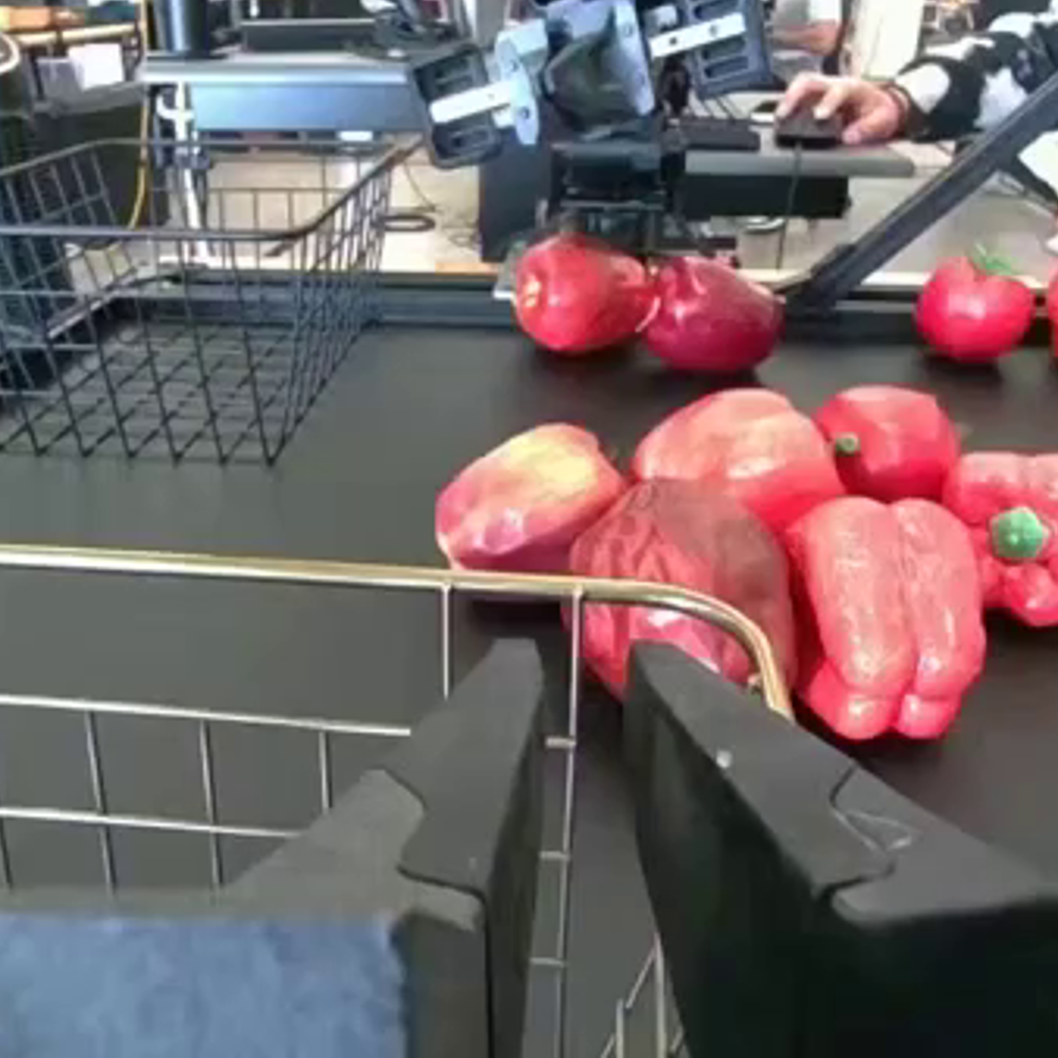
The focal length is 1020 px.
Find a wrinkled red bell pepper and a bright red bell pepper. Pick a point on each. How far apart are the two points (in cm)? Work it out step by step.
Wrinkled red bell pepper: pixel (884, 558), depth ~ 33.4 cm
Bright red bell pepper: pixel (893, 433), depth ~ 40.2 cm
Gap across the image ~ 5.5 cm
Depth gap = 40.2 - 33.4 = 6.8 cm
Total distance = sqrt(gap across the image**2 + depth gap**2) = sqrt(5.5**2 + 6.8**2) = 8.7 cm
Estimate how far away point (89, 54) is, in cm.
398.0
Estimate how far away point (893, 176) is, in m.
1.030
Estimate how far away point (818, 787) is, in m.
0.071
